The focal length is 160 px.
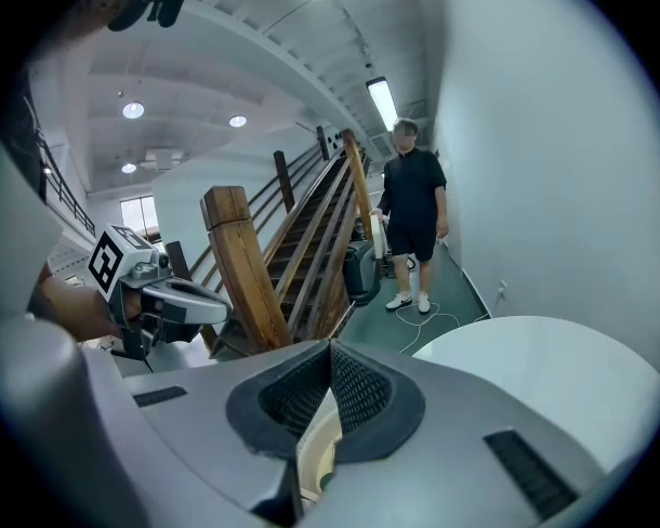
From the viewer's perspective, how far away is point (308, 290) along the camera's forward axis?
105.8 cm

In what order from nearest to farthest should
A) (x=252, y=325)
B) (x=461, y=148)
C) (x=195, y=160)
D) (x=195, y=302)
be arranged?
(x=195, y=302), (x=252, y=325), (x=461, y=148), (x=195, y=160)

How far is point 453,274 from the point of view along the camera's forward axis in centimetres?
199.6

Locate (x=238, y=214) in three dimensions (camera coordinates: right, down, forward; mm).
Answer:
(-373, -200, 603)

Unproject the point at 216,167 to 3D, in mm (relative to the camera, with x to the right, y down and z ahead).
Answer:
(-1543, -1311, 1775)

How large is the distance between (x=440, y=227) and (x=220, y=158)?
277.1 cm

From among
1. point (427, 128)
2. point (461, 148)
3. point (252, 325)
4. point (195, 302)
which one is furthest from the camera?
point (427, 128)

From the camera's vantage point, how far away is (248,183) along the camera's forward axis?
2223mm

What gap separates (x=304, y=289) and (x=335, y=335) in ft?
2.30

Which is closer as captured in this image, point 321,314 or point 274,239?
point 274,239

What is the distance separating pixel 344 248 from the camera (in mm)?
1781

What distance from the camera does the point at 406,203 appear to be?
1.30 metres

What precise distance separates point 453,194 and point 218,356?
3481 mm

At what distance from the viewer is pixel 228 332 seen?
1668mm

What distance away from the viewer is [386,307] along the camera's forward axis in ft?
5.58

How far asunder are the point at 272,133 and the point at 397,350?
3919 mm

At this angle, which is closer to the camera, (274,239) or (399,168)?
(274,239)

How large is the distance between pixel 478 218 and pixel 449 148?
1014mm

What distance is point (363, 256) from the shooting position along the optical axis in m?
1.85

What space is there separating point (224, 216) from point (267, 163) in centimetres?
264.2

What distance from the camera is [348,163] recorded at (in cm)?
196.2

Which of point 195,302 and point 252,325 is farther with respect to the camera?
point 252,325

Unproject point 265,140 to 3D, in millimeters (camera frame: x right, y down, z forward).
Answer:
(-1198, -2284, 2479)
